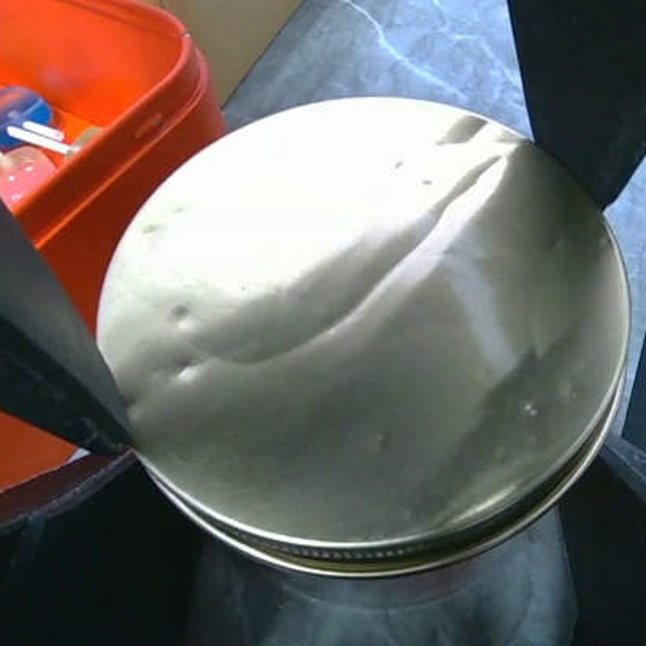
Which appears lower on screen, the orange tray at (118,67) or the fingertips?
The fingertips

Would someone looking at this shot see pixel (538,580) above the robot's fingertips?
No

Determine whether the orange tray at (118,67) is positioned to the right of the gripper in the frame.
No

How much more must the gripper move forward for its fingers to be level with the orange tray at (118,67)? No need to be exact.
0.08m

